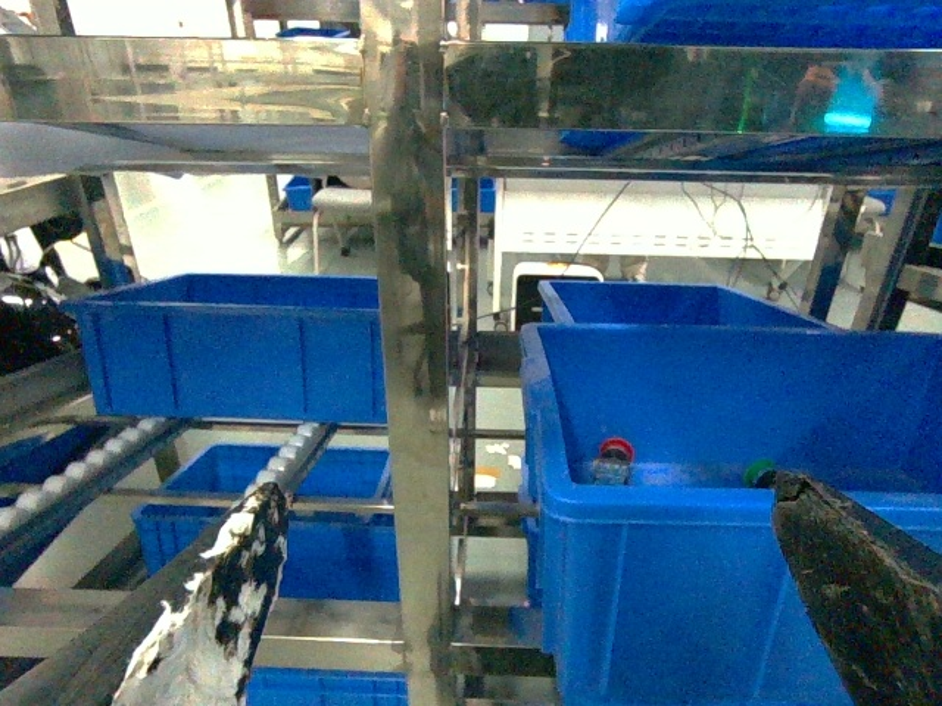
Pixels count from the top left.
Operator: Robot, is the big blue bin at pixel (671,606) under 200 mm from your finger tips? (Y/N)
Robot: N
